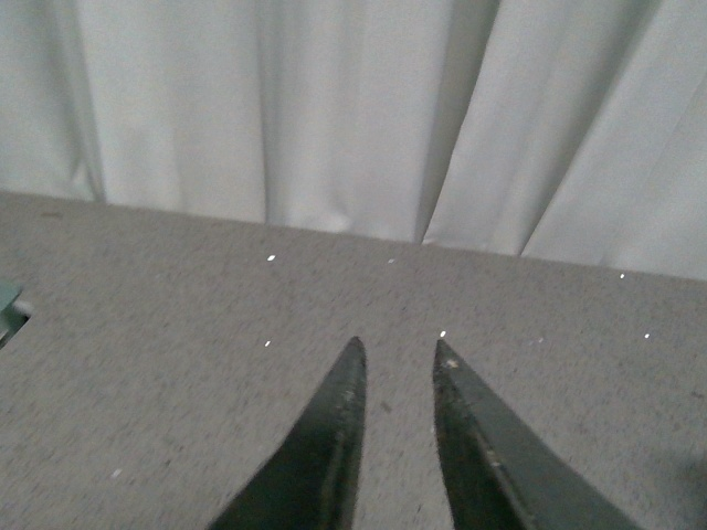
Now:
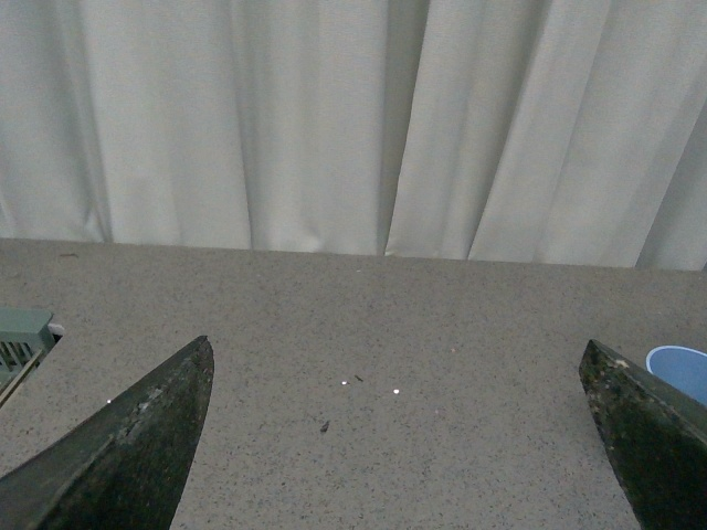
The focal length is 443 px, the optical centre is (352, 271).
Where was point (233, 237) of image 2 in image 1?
[245, 209]
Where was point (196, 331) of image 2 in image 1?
[190, 326]
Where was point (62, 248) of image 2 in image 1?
[45, 206]
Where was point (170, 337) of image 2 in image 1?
[158, 331]
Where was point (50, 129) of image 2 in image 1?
[28, 59]
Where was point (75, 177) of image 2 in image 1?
[61, 121]
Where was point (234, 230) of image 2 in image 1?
[247, 200]
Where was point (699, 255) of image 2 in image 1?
out of view
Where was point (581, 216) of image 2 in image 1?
[670, 217]
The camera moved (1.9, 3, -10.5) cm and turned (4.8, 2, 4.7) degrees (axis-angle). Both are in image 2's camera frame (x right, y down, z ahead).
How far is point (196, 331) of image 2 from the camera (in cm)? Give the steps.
Match in image 1: (190, 326)
Lens distortion: small
With the camera's turn undone = (190, 326) rotated by (-4.8, -2, -4.7) degrees = (176, 379)
Parallax in y = 379 - 331 = 48 px
Pixels from centre = 379 - 271 = 108 px
Depth = (focal length * move down - pixels from centre * move ahead) / parallax = (443 * 3 - 108 * (-10.5)) / 48 = (1329 - (-1134)) / 48 = 2463 / 48 = 51.3 cm
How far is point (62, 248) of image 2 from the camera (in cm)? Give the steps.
Match in image 1: (45, 206)
Lens distortion: small
With the camera's turn undone = (45, 206) rotated by (-4.8, -2, -4.7) degrees = (21, 269)
Parallax in x = 21 - 62 = -41 px
Pixels from centre = 21 - 352 = -331 px
Depth = (focal length * move right - pixels from centre * move ahead) / parallax = (443 * 1.9 - (-331) * (-10.5)) / (-41) = (841.7 - 3475.5) / (-41) = -2633.8 / (-41) = 64.2 cm
